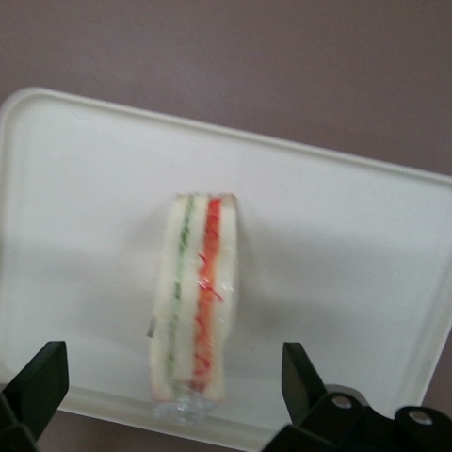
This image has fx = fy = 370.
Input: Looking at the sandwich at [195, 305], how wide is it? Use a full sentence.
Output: The real width of the sandwich at [195, 305] is roughly 53mm.
